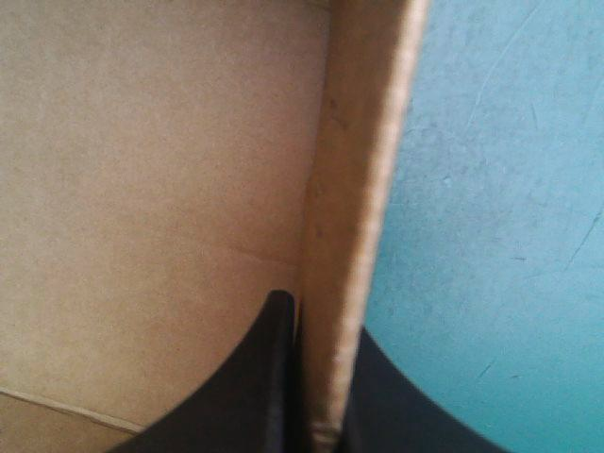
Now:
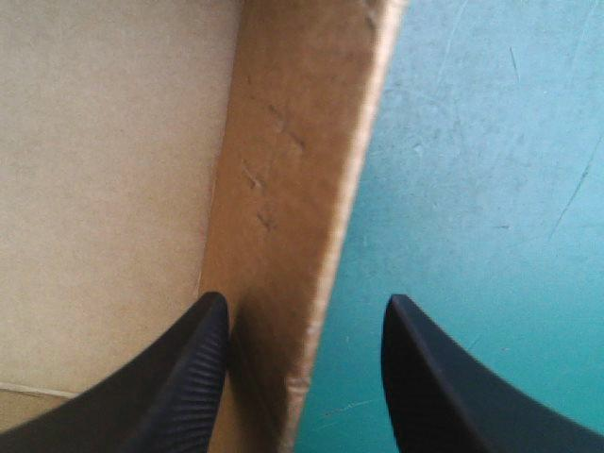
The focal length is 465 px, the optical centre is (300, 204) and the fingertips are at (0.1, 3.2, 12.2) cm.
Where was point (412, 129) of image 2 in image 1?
[443, 164]
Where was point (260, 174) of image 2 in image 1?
[321, 179]
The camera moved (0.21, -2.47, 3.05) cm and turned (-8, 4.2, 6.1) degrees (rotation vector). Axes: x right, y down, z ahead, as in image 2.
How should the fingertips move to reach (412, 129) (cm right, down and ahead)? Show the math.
Same point in image 1: (443, 164)
Lens distortion: small
Corrected for the turn = (443, 164) rotated by (8, -4.2, -6.1) degrees = (401, 85)
Parallax in y = 85 - 129 = -44 px
Pixels from centre = 85 - 204 = -119 px
Depth = (focal length · move down - pixels from centre · move ahead) / parallax = (465 · (-2.47) - (-119) · 3.05) / (-44) = (-1148.55 - (-362.95)) / (-44) = -785.6 / (-44) = 17.9 cm
Right of the camera = (x - centre x) · depth / focal length = (412 - 300) · 17.9 / 465 = 4.3 cm
Down from the camera = (y - centre y) · depth / focal length = (129 - 204) · 17.9 / 465 = -2.9 cm
Offset = (right, down, depth) - fingertips = (4.3, -2.9, 17.9) - (0.1, 3.2, 12.2) = (4.2, -6.1, 5.7) cm
Between the fingers? no
